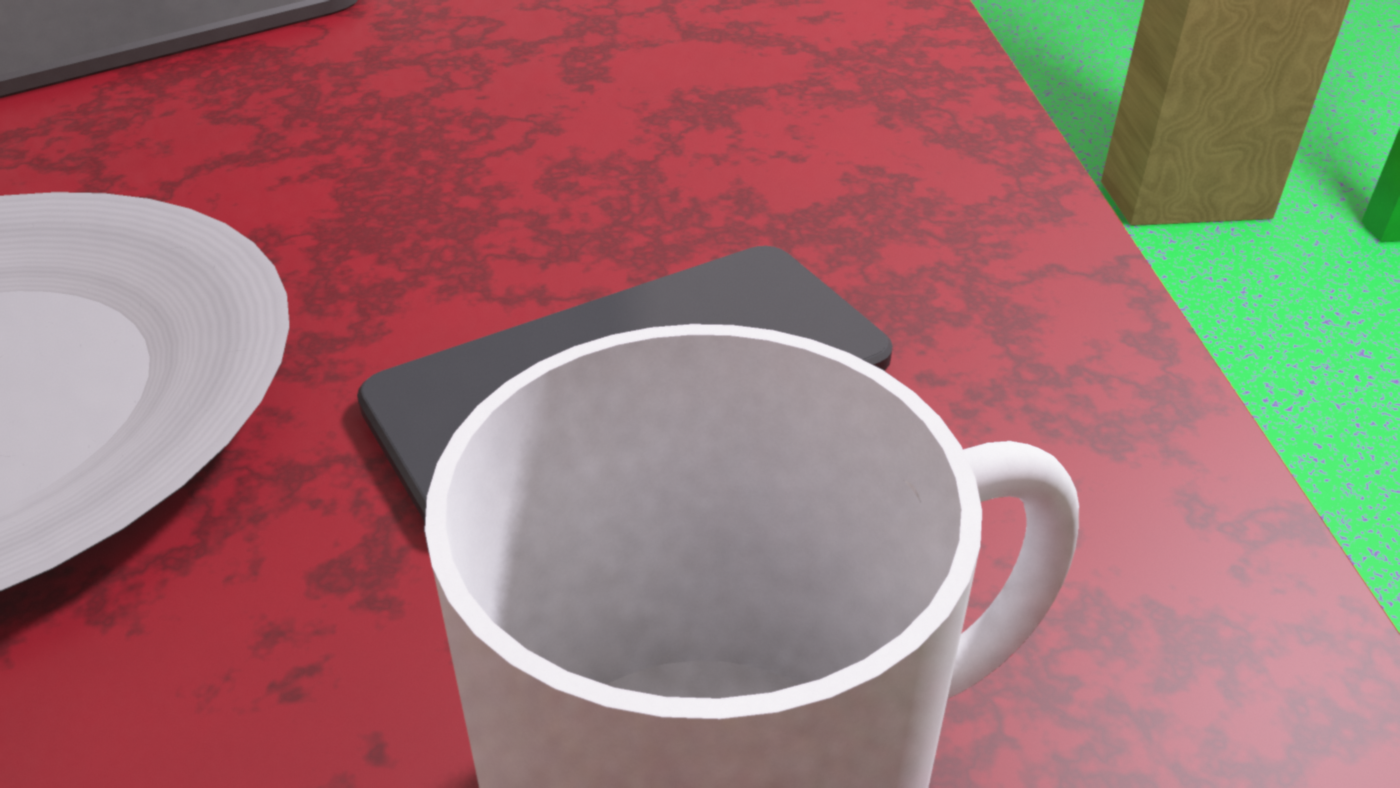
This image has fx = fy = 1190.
Operator: How far does the mug @ 724,566 lie from the point of view of this shot? Answer in centimetres.
Robot: Estimated at 25.8 centimetres.
Operator: Pixel 747,272 — depth? Answer in centimetres.
Robot: 39.6 centimetres.
Operator: Okay, pixel 359,234 versus pixel 0,598: which one's closer to the camera?
Robot: It looks like pixel 0,598 is nearer.
Operator: how far away is pixel 778,686 from the camera in this shot
Answer in centimetres.
Robot: Roughly 27.3 centimetres.
Operator: How far off is pixel 716,467 from whoever took this picture? Answer in centimetres.
Robot: Approximately 23.9 centimetres.
Operator: Pixel 1015,734 closer than 40 centimetres to the lens? Yes or no?
Robot: Yes
Operator: I'd like the distance from the camera to pixel 829,632. Answer in centimetres.
Robot: Approximately 25.6 centimetres.
Operator: Checking: how far is the mug @ 724,566 from pixel 359,234? Answer in centimetres.
Robot: About 23.5 centimetres apart.
